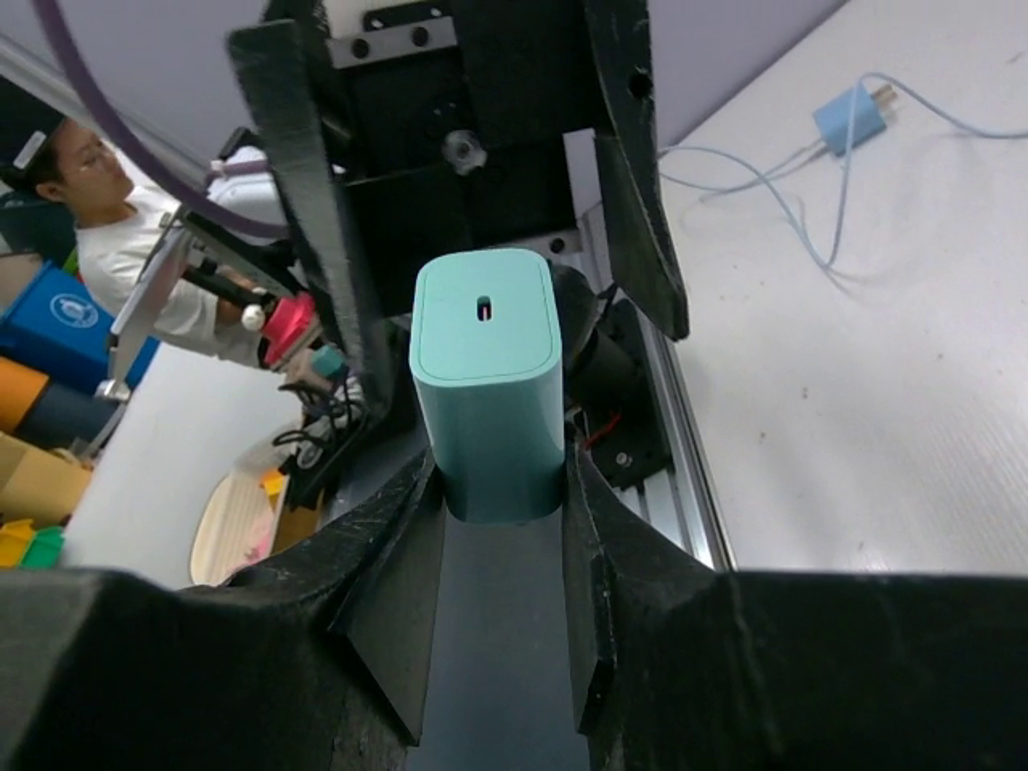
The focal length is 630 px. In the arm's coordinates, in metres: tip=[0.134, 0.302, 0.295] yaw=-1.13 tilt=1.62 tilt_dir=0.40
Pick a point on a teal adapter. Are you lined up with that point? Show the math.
Teal adapter: at (487, 373)
Spot straight below the gripper: (948, 719)
Gap right in the picture ≈ 0.028 m (measured parallel to the ground, though from here the point appears left of the landing spot)
Gap up in the picture ≈ -0.012 m (measured parallel to the ground, though from here the point appears above the landing spot)
Picture right, in the arm's axes = (cos(yaw), sin(yaw)) = (cos(-1.13), sin(-1.13)) = (0.427, -0.904)
Picture up, in the arm's axes = (-sin(yaw), cos(yaw)) = (0.904, 0.427)
Move = gap right × picture right + gap up × picture up = 0.028 × (0.427, -0.904) + (-0.012) × (0.904, 0.427) = (0.001, -0.030) m
Goal = tip + move = (0.134, 0.302) + (0.001, -0.030) = (0.135, 0.272) m
Length of the move = √(0.001² + (-0.030)²) = 0.030 m
Lined up (within 0.02 m)? 0.030 ≥ 0.02, so no
